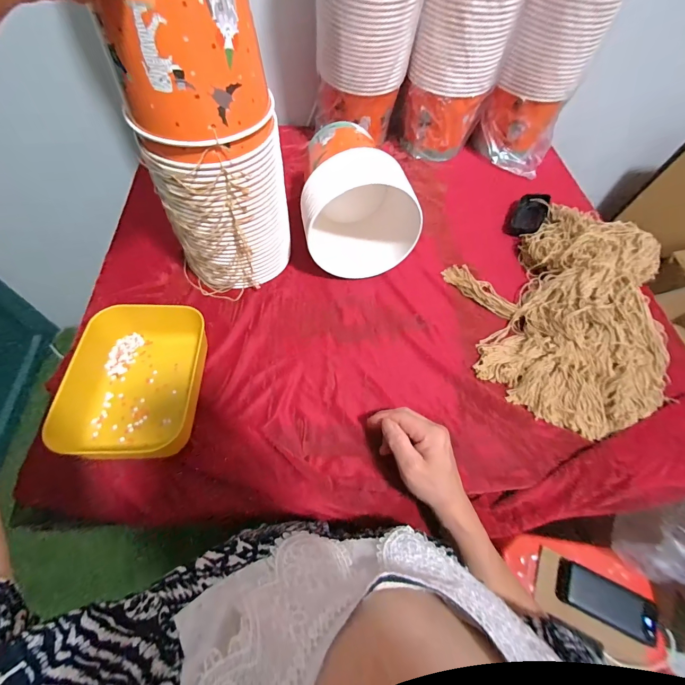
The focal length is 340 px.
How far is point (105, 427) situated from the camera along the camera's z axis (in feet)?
1.362

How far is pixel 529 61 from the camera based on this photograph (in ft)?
2.008

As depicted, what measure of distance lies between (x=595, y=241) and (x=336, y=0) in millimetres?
548

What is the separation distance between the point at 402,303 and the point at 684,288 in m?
1.281

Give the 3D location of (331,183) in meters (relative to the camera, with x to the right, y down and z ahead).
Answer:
(-0.016, -0.219, 0.468)

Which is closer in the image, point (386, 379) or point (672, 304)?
point (386, 379)

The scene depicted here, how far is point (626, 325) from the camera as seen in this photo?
48.0 cm

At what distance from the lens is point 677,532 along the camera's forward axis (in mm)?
570

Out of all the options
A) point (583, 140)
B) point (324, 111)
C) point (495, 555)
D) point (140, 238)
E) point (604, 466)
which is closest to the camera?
point (495, 555)

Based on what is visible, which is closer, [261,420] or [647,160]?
[261,420]

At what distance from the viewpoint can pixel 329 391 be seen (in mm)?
468

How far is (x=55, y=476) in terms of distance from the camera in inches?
15.19

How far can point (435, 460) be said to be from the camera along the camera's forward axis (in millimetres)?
360

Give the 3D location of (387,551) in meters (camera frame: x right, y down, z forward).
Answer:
(0.040, 0.186, 0.303)

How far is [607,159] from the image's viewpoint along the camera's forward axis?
1112 mm

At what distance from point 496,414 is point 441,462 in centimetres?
14.4

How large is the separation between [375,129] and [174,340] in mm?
580

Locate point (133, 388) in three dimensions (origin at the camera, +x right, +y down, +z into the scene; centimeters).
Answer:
(-27.3, 6.1, 44.5)

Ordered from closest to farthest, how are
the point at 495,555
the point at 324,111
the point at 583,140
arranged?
the point at 495,555
the point at 324,111
the point at 583,140

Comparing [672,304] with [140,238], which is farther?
[672,304]

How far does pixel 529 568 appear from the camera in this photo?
68.0 centimetres

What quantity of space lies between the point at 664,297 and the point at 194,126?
1654 mm

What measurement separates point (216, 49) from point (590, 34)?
25.08 inches
